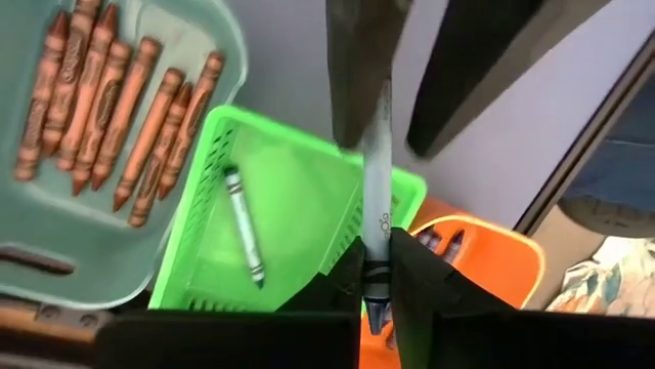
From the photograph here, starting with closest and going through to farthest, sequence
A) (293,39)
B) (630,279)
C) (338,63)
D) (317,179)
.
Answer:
(338,63), (293,39), (317,179), (630,279)

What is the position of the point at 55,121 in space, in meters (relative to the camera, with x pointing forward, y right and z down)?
(0.168, -0.141, -0.034)

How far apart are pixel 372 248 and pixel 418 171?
14.9 cm

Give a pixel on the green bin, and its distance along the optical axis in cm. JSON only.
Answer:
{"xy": [297, 163], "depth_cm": 21.1}

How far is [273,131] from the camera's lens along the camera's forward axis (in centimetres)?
14.7

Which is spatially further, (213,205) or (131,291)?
(213,205)

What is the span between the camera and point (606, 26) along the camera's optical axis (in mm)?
221

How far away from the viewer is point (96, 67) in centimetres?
16.4

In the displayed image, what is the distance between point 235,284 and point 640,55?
327 mm

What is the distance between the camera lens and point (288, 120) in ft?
0.662

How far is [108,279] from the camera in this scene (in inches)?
6.66

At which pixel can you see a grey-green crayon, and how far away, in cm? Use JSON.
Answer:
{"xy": [379, 185], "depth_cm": 9.8}

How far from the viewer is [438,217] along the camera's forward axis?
0.178 meters

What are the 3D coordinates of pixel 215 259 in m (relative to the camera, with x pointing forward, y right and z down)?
(0.221, -0.077, 0.048)

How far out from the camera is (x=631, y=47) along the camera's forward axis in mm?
231

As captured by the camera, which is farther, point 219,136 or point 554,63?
point 554,63

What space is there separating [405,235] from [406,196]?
0.081 meters

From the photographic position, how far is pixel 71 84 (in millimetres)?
165

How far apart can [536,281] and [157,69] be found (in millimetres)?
254
